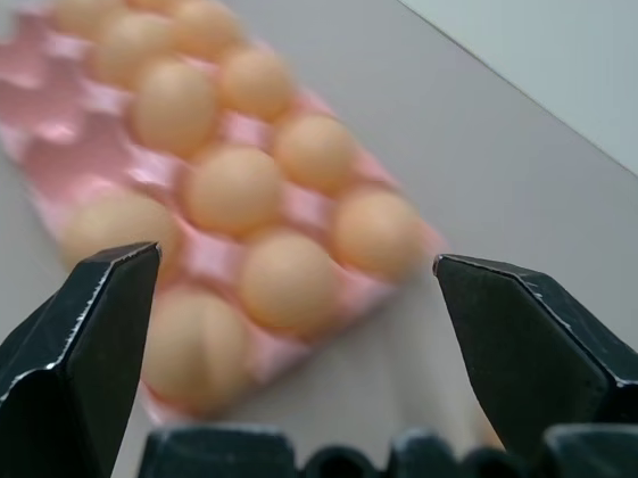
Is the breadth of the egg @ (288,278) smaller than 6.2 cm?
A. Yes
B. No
A
